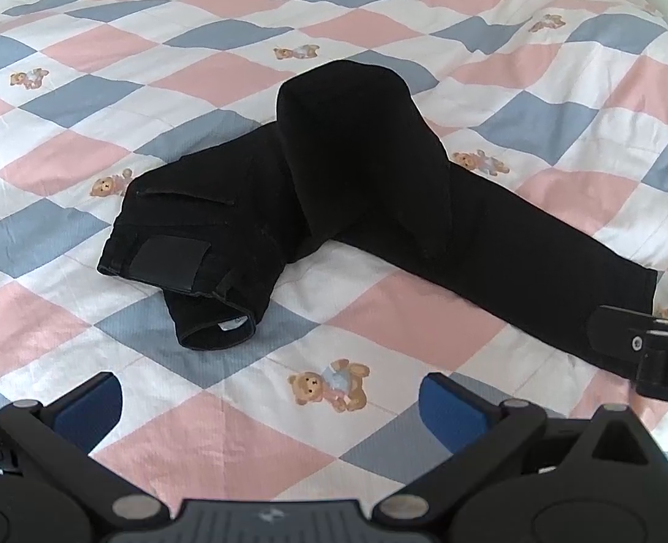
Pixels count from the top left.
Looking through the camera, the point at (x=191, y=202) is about 47.2 cm away.
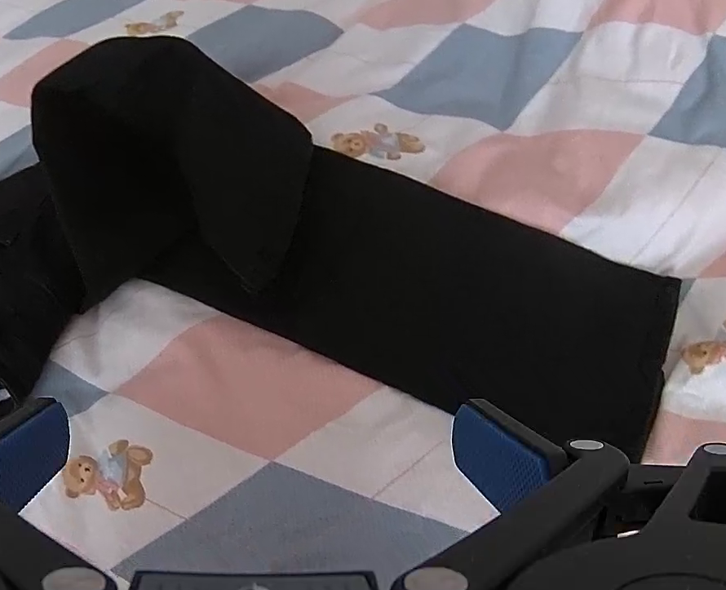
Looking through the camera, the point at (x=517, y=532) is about 7.2 cm away.
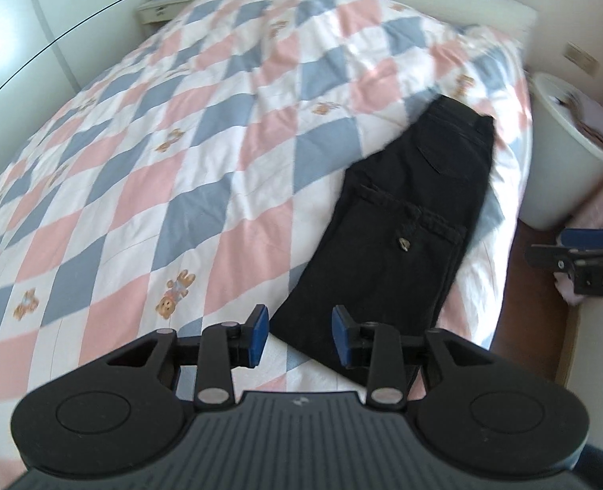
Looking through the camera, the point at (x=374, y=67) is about 59.3 cm away.
